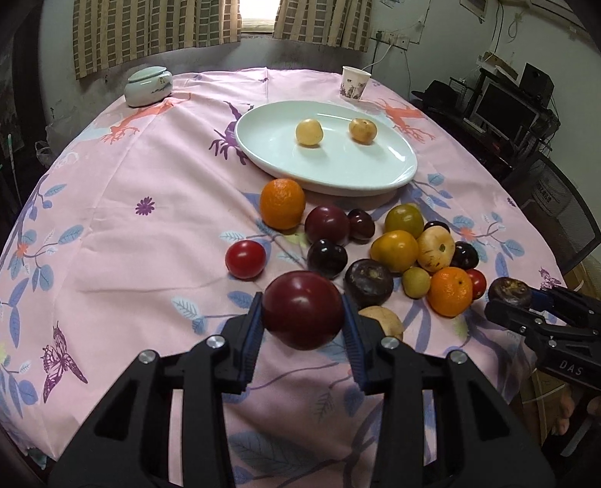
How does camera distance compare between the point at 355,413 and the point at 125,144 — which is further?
the point at 125,144

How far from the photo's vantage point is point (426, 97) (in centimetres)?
102.0

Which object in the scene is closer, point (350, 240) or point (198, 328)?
point (198, 328)

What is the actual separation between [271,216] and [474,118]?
5.636 ft

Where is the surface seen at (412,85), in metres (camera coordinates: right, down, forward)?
(0.697, -0.976, 1.091)

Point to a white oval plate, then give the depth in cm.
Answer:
(379, 175), 29.0 cm

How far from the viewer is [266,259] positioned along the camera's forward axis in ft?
0.650

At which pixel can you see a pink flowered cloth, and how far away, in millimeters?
(130, 225), 200 millimeters

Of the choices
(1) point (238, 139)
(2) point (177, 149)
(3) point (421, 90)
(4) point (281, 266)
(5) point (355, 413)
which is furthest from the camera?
(3) point (421, 90)

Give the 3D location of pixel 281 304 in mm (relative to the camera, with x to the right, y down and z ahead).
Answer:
(-8, 26, 100)

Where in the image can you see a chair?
[563, 209]

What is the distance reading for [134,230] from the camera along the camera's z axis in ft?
0.644

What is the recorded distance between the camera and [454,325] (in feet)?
0.562

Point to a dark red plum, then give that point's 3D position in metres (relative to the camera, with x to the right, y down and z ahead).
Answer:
[302,309], at (0.001, 0.028, 0.100)

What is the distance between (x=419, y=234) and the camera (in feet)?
0.680

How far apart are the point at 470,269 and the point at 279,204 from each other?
0.206 metres

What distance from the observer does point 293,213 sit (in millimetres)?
200

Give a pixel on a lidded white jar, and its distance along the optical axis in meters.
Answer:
(148, 87), 0.378 meters

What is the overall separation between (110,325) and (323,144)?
0.336m

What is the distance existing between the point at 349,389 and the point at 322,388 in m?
0.017

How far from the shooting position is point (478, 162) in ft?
1.304

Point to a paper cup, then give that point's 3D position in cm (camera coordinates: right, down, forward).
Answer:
(355, 84), at (12.9, -37.8, 45.4)

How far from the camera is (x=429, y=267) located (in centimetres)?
19.4
